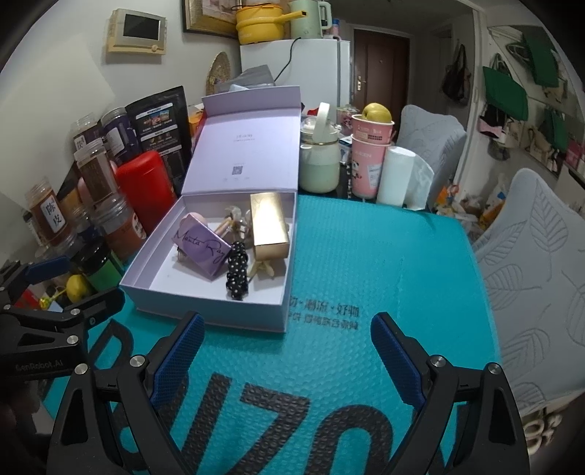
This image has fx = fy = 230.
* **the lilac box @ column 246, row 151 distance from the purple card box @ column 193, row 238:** 8.1 inches.
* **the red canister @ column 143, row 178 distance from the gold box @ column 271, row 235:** 10.5 inches.
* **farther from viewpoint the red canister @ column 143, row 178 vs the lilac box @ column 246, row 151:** The lilac box.
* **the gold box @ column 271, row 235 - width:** 1.7 inches.
